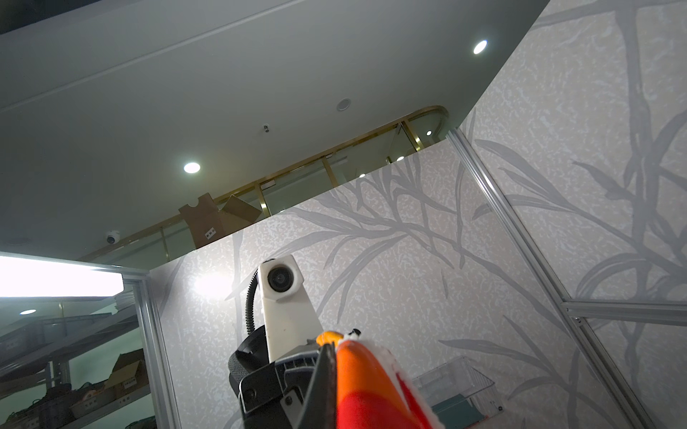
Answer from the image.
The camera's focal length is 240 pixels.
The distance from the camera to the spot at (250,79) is 1.61 m.
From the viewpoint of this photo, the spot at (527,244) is 0.67 m away.
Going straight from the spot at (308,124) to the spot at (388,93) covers 0.81 m.
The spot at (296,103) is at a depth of 1.93 m.
